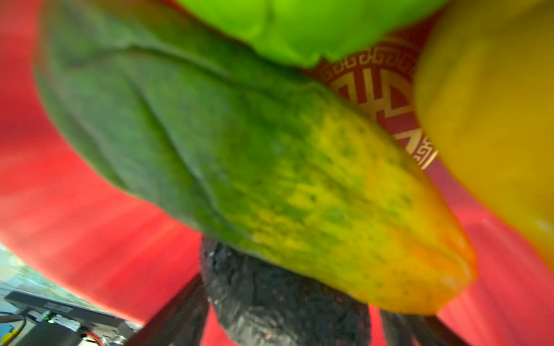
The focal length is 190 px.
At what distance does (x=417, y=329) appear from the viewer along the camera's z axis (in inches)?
2.51

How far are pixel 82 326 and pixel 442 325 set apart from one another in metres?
0.462

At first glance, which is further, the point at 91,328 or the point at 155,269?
the point at 91,328

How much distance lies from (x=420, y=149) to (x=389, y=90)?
26mm

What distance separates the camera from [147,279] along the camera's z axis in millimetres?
90

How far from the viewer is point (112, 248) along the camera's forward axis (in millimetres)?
84

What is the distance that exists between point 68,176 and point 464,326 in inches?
6.78

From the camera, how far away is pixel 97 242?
0.081m

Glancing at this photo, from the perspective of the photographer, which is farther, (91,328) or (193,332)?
(91,328)

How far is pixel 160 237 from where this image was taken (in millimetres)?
95

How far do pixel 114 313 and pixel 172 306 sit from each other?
0.040m

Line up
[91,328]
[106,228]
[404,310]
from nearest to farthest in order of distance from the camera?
[404,310], [106,228], [91,328]

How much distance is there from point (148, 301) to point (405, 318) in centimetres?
10.8

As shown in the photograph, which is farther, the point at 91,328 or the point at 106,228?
the point at 91,328

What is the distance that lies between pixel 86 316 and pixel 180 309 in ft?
1.247

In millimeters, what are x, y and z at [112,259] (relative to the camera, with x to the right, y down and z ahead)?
(-79, 37, 84)

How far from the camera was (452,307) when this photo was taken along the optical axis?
0.304 feet

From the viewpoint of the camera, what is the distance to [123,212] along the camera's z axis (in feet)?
0.276

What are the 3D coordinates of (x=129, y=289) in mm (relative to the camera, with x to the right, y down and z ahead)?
(-73, 51, 86)

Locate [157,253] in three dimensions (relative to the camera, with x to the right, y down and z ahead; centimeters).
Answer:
(-6.6, 3.9, 9.4)

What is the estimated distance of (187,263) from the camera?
101 mm

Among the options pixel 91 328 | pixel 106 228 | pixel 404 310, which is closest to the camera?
pixel 404 310

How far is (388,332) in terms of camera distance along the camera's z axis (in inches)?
3.21
